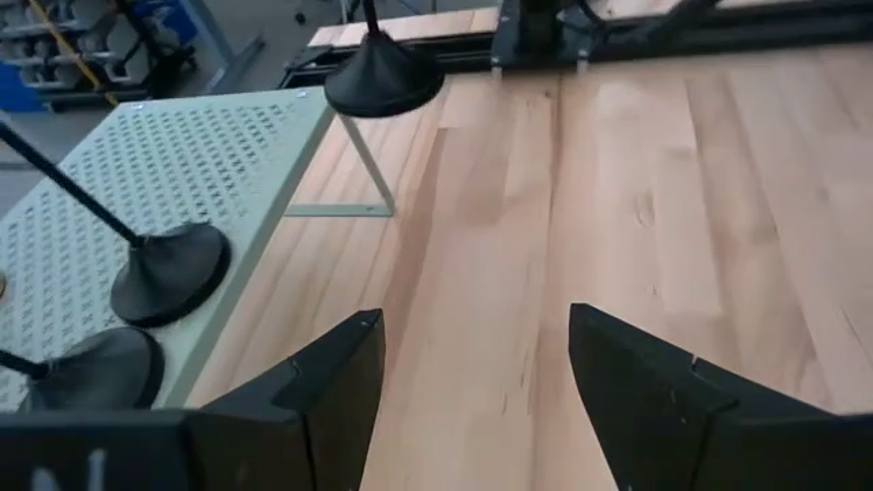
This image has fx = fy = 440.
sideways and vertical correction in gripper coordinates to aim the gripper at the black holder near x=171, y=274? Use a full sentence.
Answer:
The in-plane displacement from the gripper axis to the black holder near x=171, y=274 amounts to 15 centimetres to the left and 4 centimetres down.
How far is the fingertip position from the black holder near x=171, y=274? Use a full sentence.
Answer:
The Euclidean distance from the gripper fingertips to the black holder near x=171, y=274 is 19 centimetres.
